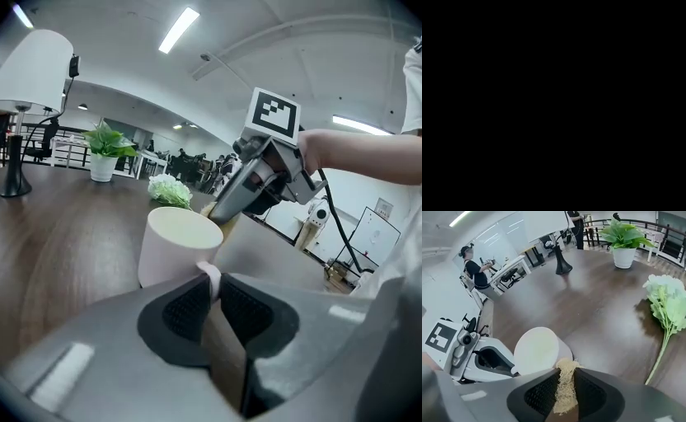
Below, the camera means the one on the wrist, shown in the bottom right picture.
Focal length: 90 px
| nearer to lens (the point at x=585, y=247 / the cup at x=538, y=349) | The cup at x=538, y=349 |
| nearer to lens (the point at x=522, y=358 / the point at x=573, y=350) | The point at x=522, y=358 |
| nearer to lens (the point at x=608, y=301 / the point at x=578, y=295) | The point at x=608, y=301 |
